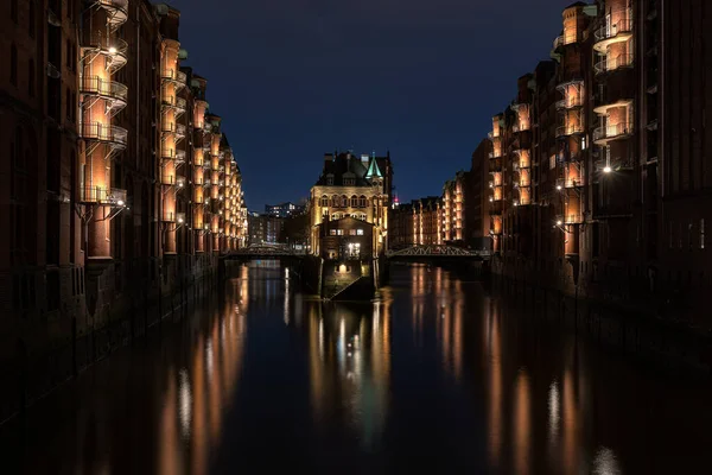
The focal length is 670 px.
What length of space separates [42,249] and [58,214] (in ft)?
11.0

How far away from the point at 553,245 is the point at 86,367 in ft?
186

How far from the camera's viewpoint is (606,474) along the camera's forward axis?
65.7 ft

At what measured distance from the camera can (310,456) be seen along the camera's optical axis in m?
21.9

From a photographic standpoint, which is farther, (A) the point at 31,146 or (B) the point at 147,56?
(B) the point at 147,56

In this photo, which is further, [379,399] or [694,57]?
[694,57]

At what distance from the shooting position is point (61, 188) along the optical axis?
1346 inches

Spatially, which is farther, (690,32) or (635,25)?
(635,25)

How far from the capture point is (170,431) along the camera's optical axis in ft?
79.3

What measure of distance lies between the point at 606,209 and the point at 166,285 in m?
43.1

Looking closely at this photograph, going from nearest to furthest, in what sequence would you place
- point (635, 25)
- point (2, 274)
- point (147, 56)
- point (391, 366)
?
point (2, 274)
point (391, 366)
point (635, 25)
point (147, 56)

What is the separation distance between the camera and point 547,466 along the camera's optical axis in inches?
818

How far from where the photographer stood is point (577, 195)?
64312 millimetres

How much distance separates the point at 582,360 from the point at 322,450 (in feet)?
69.1

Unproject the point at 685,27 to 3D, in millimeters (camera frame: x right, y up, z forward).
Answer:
(19739, 12555, 40094)

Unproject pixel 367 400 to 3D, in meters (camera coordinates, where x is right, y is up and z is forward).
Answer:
(0.50, -7.18, 29.45)

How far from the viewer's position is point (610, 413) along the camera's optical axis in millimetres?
26891

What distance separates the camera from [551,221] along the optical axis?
78.6m

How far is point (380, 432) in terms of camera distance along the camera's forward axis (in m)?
24.5

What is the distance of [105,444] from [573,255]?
50638 millimetres

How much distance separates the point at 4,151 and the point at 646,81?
40081 millimetres

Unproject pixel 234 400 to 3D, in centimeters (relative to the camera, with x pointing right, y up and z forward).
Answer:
(-533, -715, 2930)

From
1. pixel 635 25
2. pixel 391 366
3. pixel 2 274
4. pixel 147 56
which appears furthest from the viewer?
pixel 147 56
